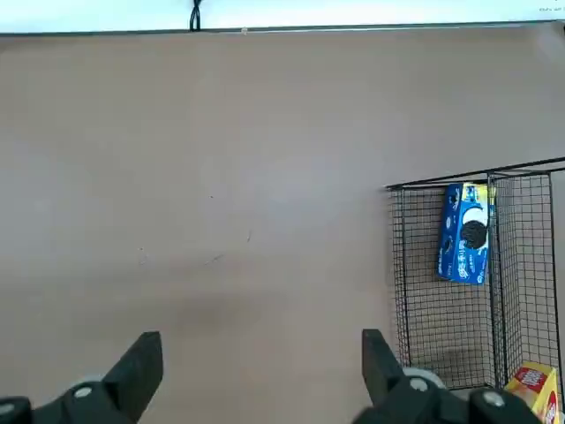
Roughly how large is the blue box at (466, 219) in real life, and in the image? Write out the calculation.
Physical size ≈ 17.2 cm
Opposite edges: (460, 281), (470, 183)
Size in the image = √((470 − 460)² + (281 − 183)²) = 99 px
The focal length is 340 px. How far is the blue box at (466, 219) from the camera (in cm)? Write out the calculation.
Depth = focal length × physical size / size in the image = 340 × 17.2 / 99 = 59.1 cm
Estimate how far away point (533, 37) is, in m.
0.672
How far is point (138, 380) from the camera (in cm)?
11.7
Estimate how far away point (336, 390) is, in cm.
63.4
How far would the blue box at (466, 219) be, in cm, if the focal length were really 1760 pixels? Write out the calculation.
Depth = focal length × physical size / size in the image = 1760 × 17.2 / 99 = 305.8 cm
